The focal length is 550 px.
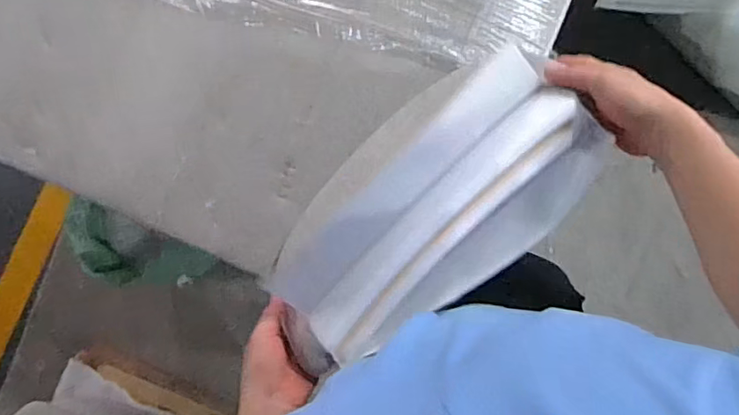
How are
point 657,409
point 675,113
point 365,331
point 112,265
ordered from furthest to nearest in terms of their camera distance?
1. point 112,265
2. point 365,331
3. point 675,113
4. point 657,409

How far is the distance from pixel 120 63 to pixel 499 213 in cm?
59.3

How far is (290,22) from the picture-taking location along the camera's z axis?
77.1 cm

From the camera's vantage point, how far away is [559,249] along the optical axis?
1478 millimetres

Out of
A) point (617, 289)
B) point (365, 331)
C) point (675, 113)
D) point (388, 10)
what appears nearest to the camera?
point (675, 113)

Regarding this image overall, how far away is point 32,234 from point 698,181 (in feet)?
5.696

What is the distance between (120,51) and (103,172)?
181 millimetres

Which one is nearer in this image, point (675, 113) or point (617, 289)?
point (675, 113)

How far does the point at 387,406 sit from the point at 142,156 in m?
0.601

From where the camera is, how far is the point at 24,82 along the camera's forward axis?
82.1 cm

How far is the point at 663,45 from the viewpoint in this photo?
133.7 centimetres

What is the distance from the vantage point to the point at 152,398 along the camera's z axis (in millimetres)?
1408

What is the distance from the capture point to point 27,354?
1601 mm

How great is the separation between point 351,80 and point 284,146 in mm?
131

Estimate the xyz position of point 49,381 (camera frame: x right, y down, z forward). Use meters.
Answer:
(-0.925, 0.503, 1.586)

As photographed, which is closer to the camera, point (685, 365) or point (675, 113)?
point (685, 365)

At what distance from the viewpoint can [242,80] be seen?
2.536 ft

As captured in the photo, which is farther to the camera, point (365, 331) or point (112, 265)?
point (112, 265)

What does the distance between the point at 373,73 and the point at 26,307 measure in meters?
1.428

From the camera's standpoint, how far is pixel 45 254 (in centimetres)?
163.8

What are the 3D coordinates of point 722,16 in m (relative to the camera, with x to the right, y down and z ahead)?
(0.755, -0.409, 1.172)

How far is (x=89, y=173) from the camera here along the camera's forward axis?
0.791 metres

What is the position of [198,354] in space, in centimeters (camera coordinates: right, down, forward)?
(-45.5, 39.2, 145.9)
